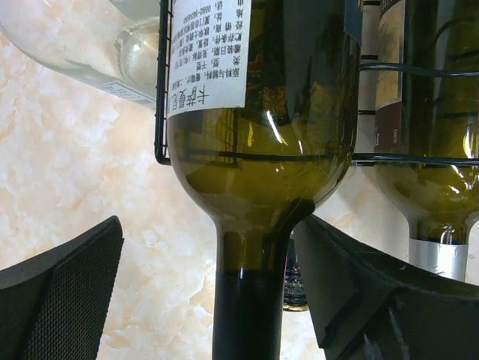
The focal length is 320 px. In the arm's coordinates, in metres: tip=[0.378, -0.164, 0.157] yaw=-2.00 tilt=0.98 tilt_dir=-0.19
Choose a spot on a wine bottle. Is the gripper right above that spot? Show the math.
Wine bottle: at (265, 61)
Going straight down, the gripper lands at: (265, 212)
Gap right in the picture ≈ 0.034 m
Gap up in the picture ≈ 0.052 m
Picture right, in the arm's axes = (cos(yaw), sin(yaw)) = (cos(-2.00), sin(-2.00)) = (-0.416, -0.909)
Picture up, in the arm's axes = (-sin(yaw), cos(yaw)) = (0.909, -0.416)
Move = gap right * picture right + gap up * picture up = 0.034 * (-0.416, -0.909) + 0.052 * (0.909, -0.416) = (0.033, -0.053) m
New position = tip + move = (0.378, -0.164) + (0.033, -0.053) = (0.411, -0.217) m
Length of the move = sqrt(0.033^2 + (-0.053)^2) = 0.062 m
Lined up (within 0.02 m)? 0.062 >= 0.02, so no
